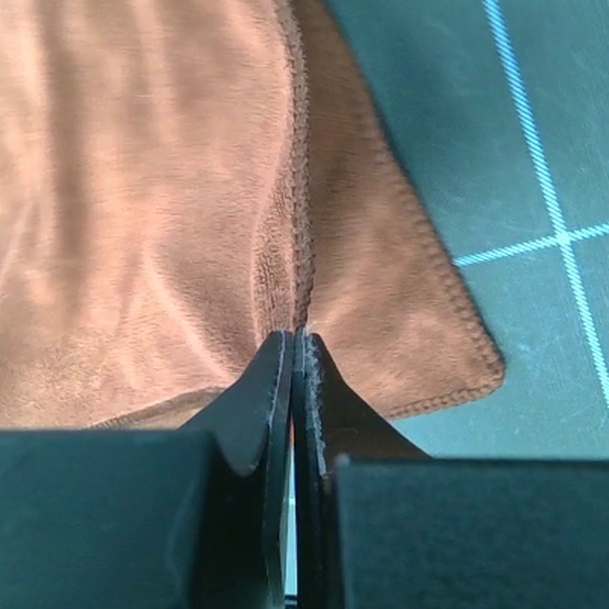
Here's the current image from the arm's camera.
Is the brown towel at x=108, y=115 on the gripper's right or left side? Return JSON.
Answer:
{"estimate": "left"}
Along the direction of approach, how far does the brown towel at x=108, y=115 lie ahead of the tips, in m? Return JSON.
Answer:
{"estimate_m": 0.118}
